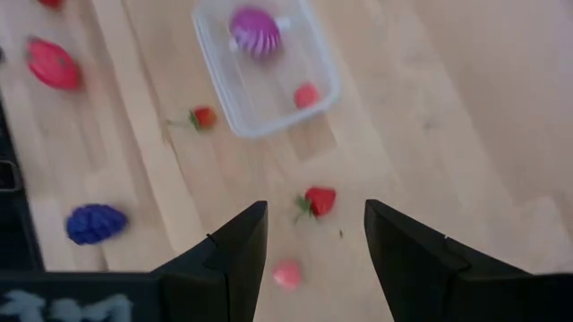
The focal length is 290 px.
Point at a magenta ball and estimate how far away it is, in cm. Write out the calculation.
Position in the image: (255, 32)
Opposite edges: (236, 41), (274, 21)
Apparent size = sqrt((274 - 236)^2 + (41 - 21)^2) = 43 px
Actual size ≈ 4.8 cm
Depth = focal length * actual size / apparent size = 290 * 4.8 / 43 = 32.4 cm
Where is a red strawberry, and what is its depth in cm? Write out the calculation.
Position in the image: (52, 65)
Opposite edges: (47, 84), (59, 46)
Apparent size = sqrt((59 - 47)^2 + (84 - 46)^2) = 40 px
Actual size ≈ 5.2 cm
Depth = focal length * actual size / apparent size = 290 * 5.2 / 40 = 37.7 cm
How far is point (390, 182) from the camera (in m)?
0.315
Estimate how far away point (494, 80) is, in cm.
30.5
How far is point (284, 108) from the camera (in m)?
0.344
